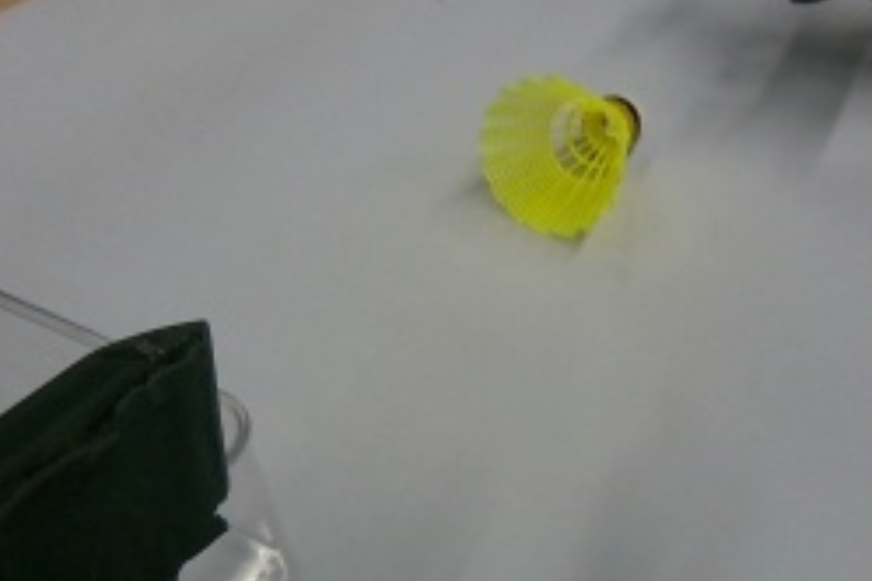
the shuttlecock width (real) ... 0.061 m.
